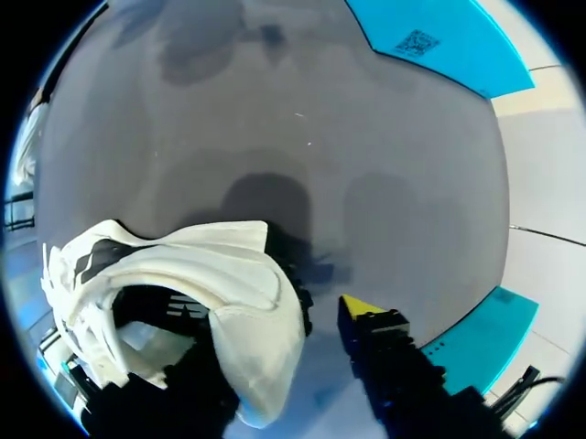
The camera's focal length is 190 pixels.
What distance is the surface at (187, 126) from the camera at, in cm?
12.4 cm

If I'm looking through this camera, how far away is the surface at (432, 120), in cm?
16.6 cm

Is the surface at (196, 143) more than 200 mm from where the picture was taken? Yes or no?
no

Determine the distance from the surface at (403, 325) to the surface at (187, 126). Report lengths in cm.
20.2 cm

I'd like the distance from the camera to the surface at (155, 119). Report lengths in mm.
115 mm

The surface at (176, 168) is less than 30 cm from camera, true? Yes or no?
yes

